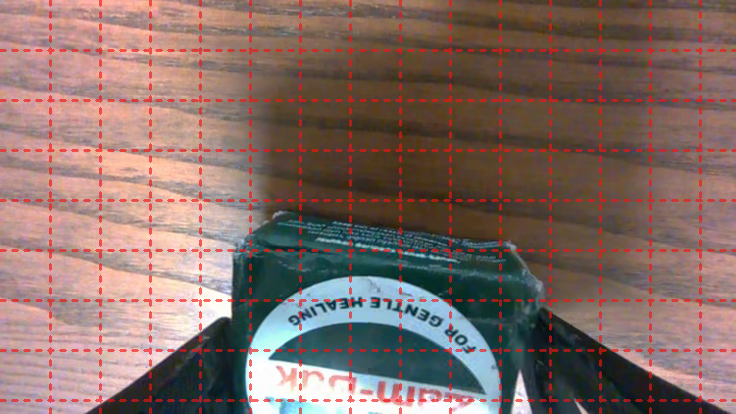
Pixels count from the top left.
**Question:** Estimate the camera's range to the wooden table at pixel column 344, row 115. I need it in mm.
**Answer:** 95

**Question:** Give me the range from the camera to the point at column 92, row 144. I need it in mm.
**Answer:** 103

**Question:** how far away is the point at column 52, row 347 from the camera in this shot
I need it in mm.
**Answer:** 120

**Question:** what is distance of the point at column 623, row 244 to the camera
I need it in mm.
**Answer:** 95

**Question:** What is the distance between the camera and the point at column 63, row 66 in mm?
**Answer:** 99

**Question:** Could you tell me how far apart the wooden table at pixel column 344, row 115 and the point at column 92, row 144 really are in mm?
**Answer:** 71

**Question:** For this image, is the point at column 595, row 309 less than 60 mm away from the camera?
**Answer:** no

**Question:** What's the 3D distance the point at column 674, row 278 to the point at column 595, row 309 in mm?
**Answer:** 21

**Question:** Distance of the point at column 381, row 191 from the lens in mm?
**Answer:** 98

